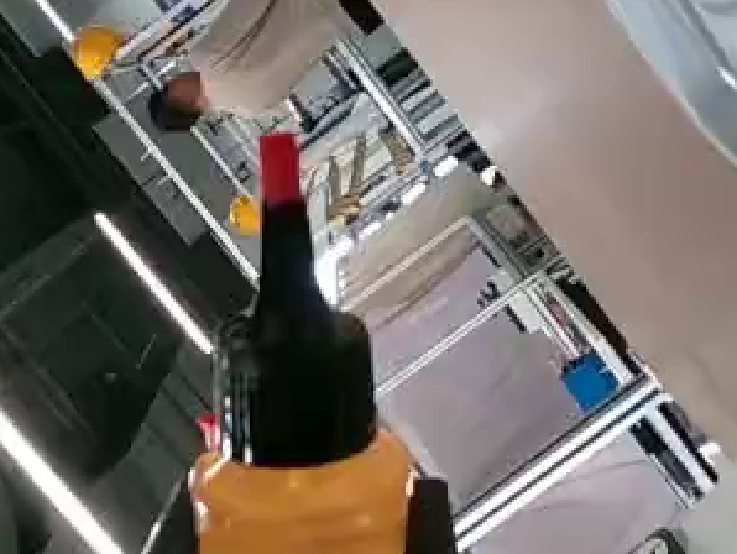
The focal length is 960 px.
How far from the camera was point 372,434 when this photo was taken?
13.6 cm

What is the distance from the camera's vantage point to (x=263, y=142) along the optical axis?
130 mm

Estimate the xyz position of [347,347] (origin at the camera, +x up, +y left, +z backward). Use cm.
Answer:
(-0.9, 0.3, -13.0)

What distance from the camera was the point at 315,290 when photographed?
0.13m

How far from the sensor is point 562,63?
0.44 m

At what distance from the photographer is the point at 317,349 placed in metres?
0.13

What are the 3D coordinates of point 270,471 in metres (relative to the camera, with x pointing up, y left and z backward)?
(-0.025, 0.013, -0.129)

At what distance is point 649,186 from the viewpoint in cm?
45.6

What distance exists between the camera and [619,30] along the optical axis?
317 mm

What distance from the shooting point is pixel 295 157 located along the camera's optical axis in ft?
0.43

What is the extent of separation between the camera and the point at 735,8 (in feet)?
0.68

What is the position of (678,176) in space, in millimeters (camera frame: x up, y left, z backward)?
(41, -127, -388)
